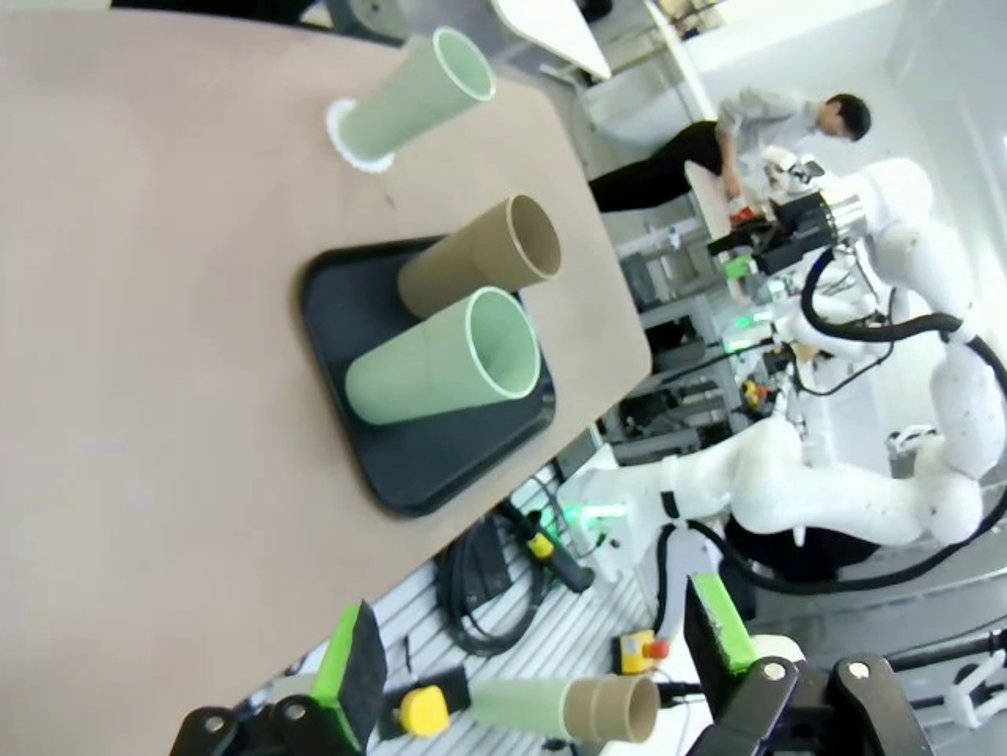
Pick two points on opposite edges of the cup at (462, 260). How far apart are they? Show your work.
Actual size ~ 16.5 cm
Opposite edges: (399, 282), (554, 230)
Size in the image = sqrt((554 - 399)**2 + (282 - 230)**2) = 163 px
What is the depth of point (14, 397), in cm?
27.2
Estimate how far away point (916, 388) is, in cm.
324.8
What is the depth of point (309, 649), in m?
0.40
